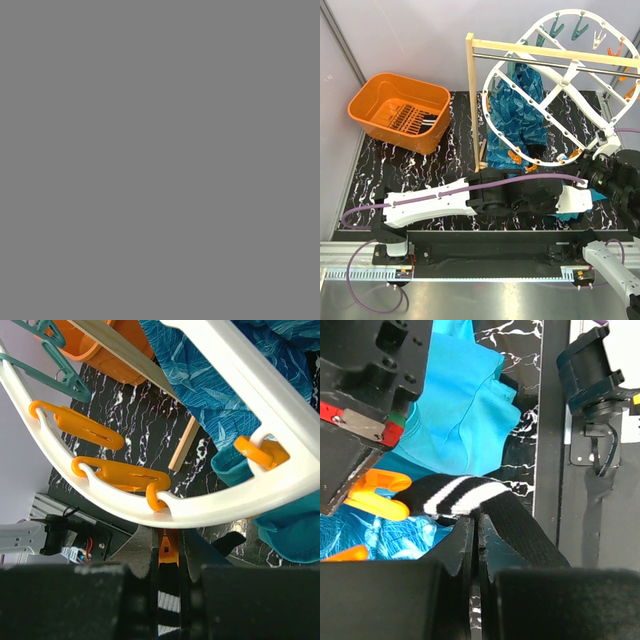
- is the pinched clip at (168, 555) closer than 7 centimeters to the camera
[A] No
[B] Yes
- [A]
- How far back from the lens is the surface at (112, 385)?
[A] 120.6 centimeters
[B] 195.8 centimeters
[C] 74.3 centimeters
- [C]
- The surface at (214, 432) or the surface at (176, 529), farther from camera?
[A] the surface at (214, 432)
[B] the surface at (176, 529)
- [A]
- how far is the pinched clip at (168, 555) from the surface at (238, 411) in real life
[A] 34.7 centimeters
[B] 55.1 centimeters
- [A]
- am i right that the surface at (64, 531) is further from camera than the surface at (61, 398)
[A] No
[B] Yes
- [A]
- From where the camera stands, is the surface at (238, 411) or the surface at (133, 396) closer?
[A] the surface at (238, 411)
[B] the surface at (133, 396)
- [A]
